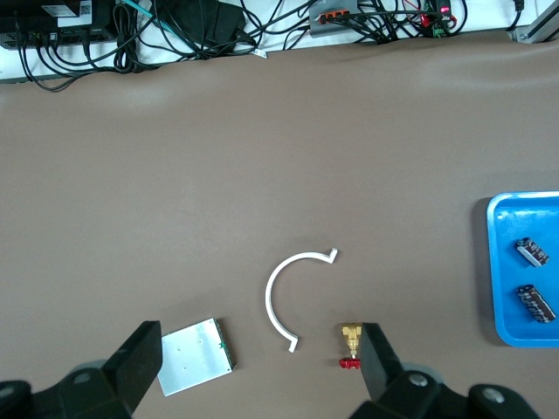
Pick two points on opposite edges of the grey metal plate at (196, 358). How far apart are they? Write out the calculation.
Physical size ≈ 9.8 cm
Opposite edges: (180, 330), (199, 383)
Size in pixels = √((199 - 180)² + (383 - 330)²) = 56 px
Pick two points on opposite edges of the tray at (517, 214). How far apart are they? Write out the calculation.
Physical size ≈ 26.2 cm
Opposite edges: (523, 192), (523, 346)
Size in pixels = 346 - 192 = 154 px
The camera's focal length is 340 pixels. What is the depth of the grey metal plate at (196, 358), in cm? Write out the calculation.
Depth = focal length × physical size / size in pixels = 340 × 9.8 / 56 = 59.5 cm
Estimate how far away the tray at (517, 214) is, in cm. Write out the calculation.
Depth = focal length × physical size / size in pixels = 340 × 26.2 / 154 = 57.8 cm
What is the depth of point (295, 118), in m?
0.661
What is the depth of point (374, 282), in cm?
61.9
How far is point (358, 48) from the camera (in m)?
0.666
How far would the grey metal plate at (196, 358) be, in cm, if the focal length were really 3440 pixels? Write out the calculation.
Depth = focal length × physical size / size in pixels = 3440 × 9.8 / 56 = 602.0 cm
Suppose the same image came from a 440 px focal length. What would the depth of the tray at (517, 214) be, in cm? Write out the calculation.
Depth = focal length × physical size / size in pixels = 440 × 26.2 / 154 = 74.9 cm
